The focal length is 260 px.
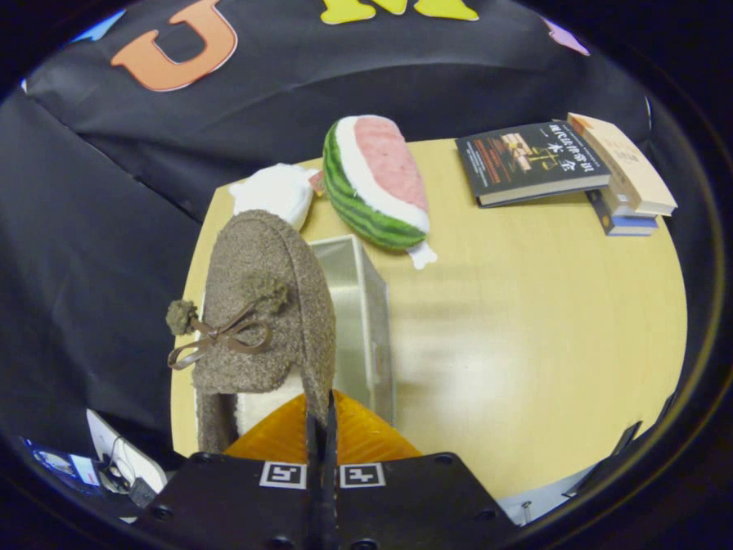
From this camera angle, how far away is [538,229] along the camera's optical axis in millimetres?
379

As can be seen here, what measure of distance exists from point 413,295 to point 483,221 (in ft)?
0.630

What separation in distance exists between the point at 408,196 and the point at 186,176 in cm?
71.9

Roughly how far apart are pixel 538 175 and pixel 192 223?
1.031 m

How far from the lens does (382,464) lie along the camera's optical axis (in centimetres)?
6.3

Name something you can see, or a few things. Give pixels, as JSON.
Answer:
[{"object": "clear plastic storage box", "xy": [366, 322]}]

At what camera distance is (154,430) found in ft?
1.963

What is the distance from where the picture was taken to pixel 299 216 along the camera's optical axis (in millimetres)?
427

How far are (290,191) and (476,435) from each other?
52.5 cm

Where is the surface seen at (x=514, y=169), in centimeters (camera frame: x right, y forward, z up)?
(25.8, 35.8, 20.2)

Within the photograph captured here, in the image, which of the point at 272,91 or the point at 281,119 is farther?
the point at 281,119

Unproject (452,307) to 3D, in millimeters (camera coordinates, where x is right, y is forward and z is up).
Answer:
(125, 364, -52)

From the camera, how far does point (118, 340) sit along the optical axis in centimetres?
54.4

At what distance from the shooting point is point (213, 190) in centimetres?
71.2

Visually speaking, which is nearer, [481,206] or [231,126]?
[481,206]

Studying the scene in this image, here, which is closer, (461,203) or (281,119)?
(461,203)

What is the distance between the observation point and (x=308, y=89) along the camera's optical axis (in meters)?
0.450

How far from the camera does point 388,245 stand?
0.365m
